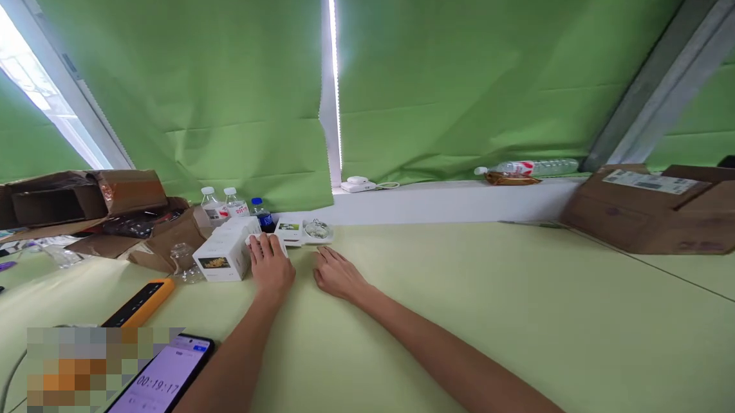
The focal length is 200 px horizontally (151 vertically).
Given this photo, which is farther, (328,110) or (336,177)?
(336,177)

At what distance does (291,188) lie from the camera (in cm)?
55.8

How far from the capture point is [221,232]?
420 mm

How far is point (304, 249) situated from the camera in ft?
1.715

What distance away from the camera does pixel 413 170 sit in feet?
2.275

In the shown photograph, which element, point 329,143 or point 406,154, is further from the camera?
point 406,154

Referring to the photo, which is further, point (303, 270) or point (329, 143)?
point (329, 143)

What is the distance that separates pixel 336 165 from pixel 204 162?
39.9 centimetres

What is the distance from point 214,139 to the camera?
1.483 ft

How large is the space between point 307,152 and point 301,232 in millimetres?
310

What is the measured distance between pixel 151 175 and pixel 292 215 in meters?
0.404

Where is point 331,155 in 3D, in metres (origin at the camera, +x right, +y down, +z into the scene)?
(-0.105, -0.200, 0.580)

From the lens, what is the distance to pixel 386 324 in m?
0.327

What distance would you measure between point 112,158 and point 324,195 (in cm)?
76.6

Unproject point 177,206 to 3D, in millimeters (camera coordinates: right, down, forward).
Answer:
(-488, 1, 412)

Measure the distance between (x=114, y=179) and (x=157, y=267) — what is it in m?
0.300

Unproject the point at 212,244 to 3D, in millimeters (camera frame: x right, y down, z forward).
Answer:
(-337, 114, 373)

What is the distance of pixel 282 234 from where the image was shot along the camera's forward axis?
53.4cm

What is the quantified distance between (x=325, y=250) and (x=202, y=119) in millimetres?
552

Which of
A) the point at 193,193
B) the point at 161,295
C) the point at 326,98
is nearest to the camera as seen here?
the point at 161,295

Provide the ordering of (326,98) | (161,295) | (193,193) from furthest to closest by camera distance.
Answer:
(193,193) > (326,98) > (161,295)

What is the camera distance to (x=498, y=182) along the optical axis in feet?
2.118

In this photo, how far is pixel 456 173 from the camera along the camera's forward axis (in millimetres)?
723
